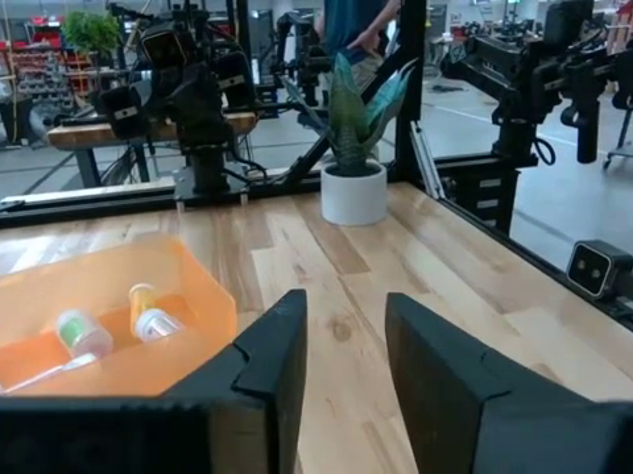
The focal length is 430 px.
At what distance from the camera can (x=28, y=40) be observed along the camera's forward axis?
379.7 cm

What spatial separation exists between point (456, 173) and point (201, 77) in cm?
51.6

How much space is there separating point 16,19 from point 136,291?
4570 mm

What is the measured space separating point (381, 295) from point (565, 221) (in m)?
2.50

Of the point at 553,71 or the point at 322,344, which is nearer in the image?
the point at 322,344

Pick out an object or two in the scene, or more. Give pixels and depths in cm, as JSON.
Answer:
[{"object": "pale green cast", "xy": [75, 331], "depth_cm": 37.4}]

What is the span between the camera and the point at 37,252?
1.984 ft

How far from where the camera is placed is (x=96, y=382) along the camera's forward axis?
281 mm

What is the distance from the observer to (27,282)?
398 millimetres

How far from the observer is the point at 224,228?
649mm

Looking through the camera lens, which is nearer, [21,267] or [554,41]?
[21,267]

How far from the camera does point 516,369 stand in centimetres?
6.6

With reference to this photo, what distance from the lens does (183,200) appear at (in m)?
0.73

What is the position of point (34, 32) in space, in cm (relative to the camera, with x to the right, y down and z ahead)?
(-252.4, -183.9, 378.2)

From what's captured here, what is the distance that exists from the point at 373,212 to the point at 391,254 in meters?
0.11

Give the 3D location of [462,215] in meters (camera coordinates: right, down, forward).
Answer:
(0.222, -0.033, 0.653)

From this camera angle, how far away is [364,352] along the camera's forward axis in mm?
384
